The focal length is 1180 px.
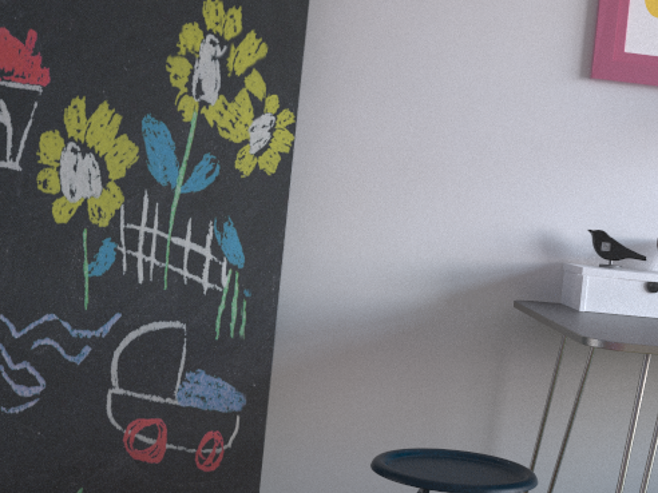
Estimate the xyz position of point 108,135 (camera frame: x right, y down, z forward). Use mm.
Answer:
(-461, -235, 2571)

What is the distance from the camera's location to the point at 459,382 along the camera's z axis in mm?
2735

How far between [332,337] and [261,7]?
75 centimetres

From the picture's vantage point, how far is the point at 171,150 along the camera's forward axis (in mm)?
2575

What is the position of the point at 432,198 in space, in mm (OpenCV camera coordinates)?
(239, -111, 2716)

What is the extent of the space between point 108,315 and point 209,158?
393 millimetres

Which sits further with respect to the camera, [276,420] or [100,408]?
[276,420]

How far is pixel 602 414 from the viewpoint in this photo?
274 centimetres

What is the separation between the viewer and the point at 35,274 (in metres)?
2.55

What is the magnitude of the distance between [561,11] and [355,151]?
1.90ft

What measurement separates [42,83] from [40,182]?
209 mm

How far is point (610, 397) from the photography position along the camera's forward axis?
2.74 metres

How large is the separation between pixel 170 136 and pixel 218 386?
1.78ft

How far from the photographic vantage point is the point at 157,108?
101 inches

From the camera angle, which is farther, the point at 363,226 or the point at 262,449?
the point at 363,226

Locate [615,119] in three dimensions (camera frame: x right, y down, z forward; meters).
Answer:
(0.67, -0.30, 2.71)

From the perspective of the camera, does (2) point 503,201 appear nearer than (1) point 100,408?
No

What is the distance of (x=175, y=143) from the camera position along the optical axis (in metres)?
2.57

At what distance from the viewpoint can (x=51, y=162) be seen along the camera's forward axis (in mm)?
2567

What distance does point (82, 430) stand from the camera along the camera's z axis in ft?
8.32

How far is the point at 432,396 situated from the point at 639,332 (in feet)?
2.29
